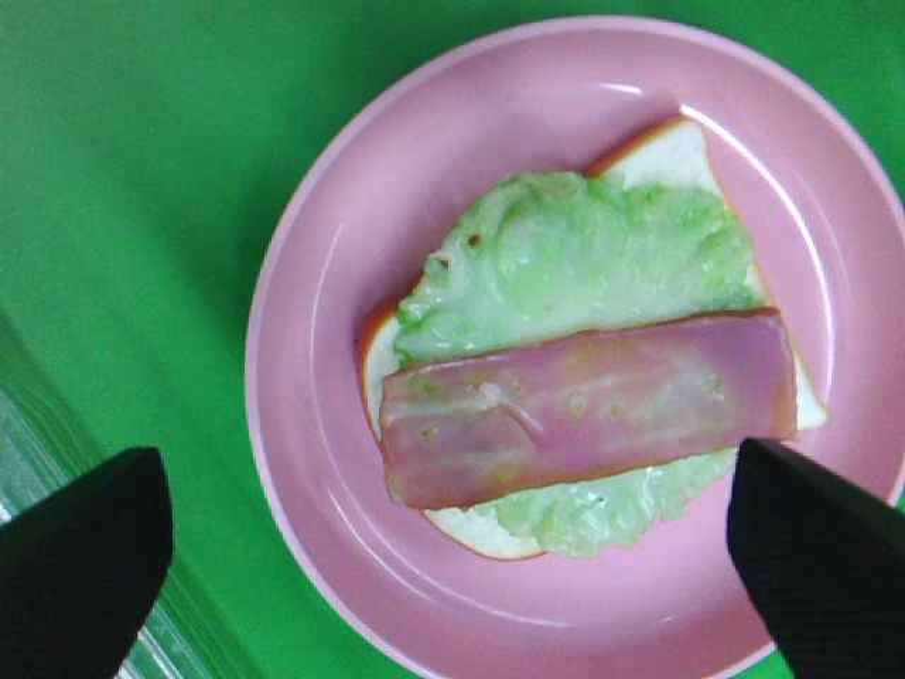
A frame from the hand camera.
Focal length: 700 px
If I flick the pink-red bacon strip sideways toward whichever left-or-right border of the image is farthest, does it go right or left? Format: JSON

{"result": "left"}

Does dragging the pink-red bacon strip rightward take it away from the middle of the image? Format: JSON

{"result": "yes"}

